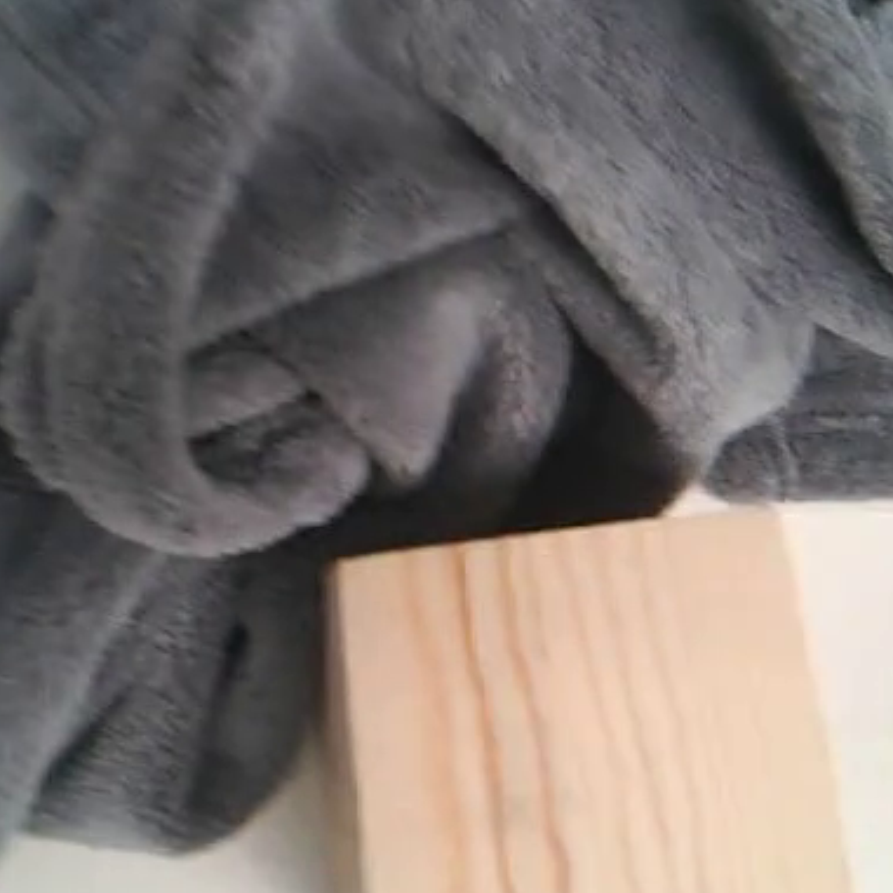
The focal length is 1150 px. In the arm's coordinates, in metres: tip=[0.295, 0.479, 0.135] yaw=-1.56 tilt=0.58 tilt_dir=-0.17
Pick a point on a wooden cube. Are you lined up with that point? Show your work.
Wooden cube: at (579, 771)
Going straight down, the gripper lands at: (379, 695)
Offset right in the image ≈ 0.032 m
Offset up in the image ≈ -0.011 m
Image right, in the arm's axes = (cos(yaw), sin(yaw)) = (cos(-1.56), sin(-1.56)) = (0.011, -1.000)
Image up, in the arm's axes = (-sin(yaw), cos(yaw)) = (1.000, 0.011)
Move = offset right × image right + offset up × image up = 0.032 × (0.011, -1.000) + (-0.011) × (1.000, 0.011) = (-0.011, -0.032) m
Target = tip + move = (0.295, 0.479) + (-0.011, -0.032) = (0.284, 0.447) m
Distance to move = √((-0.011)² + (-0.032)²) = 0.034 m
Lined up (within 0.02 m)? 0.034 ≥ 0.02, so no
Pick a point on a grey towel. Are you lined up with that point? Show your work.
Grey towel: at (379, 233)
Going straight down, the gripper lands at: (379, 695)
Offset right in the image ≈ -0.003 m
Offset up in the image ≈ 0.072 m
Image right, in the arm's axes = (cos(yaw), sin(yaw)) = (cos(-1.56), sin(-1.56)) = (0.011, -1.000)
Image up, in the arm's axes = (-sin(yaw), cos(yaw)) = (1.000, 0.011)
Move = offset right × image right + offset up × image up = -0.003 × (0.011, -1.000) + 0.072 × (1.000, 0.011) = (0.072, 0.004) m
Target = tip + move = (0.295, 0.479) + (0.072, 0.004) = (0.367, 0.483) m
Distance to move = √(0.072² + 0.004²) = 0.072 m
Lined up (within 0.02 m)? 0.072 ≥ 0.02, so no
